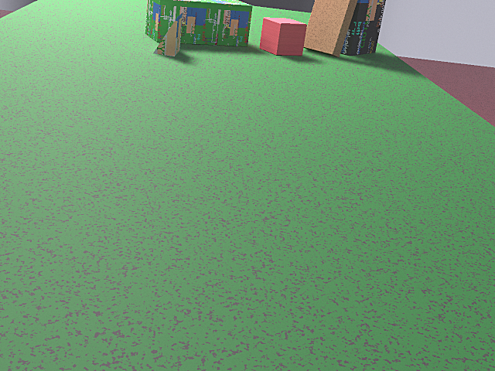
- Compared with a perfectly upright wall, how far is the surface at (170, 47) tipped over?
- About 1°.
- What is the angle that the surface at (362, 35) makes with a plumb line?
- About 0°.
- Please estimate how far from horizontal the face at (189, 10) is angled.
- About 90°.
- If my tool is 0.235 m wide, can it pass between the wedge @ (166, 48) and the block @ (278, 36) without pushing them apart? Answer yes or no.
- No.
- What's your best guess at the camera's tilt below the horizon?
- About 22°.
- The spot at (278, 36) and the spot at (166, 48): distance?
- About 0.194 m.
